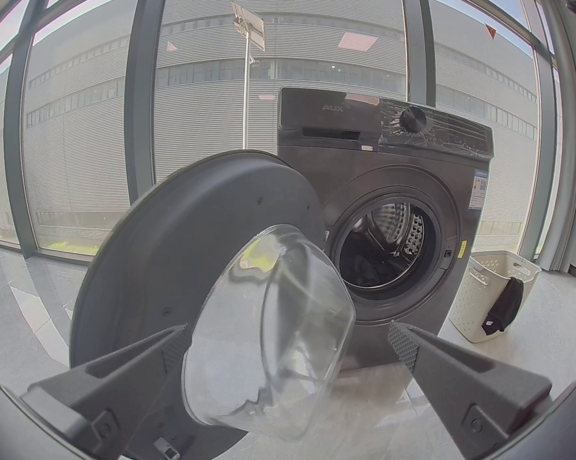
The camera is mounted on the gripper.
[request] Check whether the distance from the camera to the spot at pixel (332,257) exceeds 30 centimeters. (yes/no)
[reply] Yes.
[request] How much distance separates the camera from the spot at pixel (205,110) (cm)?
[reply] 94.6 centimeters.
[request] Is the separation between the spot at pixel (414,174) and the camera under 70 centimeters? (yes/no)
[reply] Yes.
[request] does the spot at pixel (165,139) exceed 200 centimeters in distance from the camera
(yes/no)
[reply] No.
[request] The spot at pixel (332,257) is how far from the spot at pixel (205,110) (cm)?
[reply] 97.7 centimeters.
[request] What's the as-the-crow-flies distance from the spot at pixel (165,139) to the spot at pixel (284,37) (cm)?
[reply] 83.3 centimeters.
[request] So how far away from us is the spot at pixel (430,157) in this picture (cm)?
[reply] 42.1 centimeters.
